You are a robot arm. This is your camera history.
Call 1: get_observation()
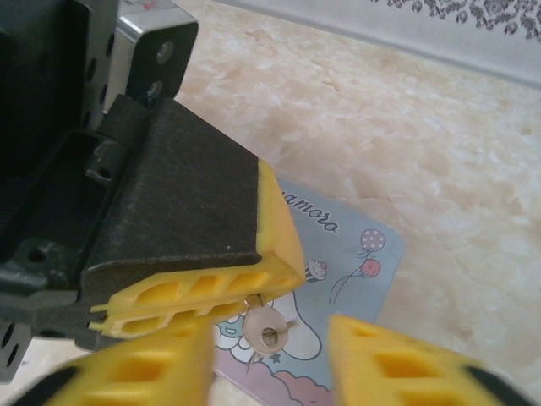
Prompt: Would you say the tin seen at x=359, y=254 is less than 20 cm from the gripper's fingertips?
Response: yes

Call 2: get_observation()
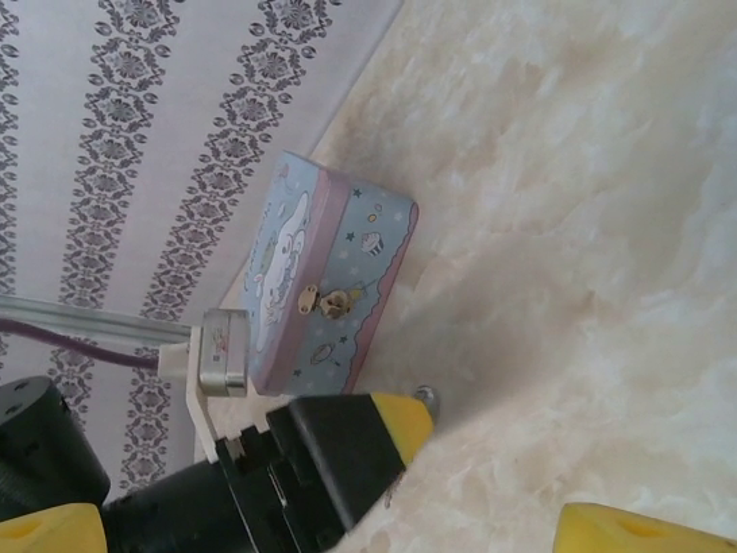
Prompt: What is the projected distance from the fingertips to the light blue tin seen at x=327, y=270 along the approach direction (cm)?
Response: 28.8

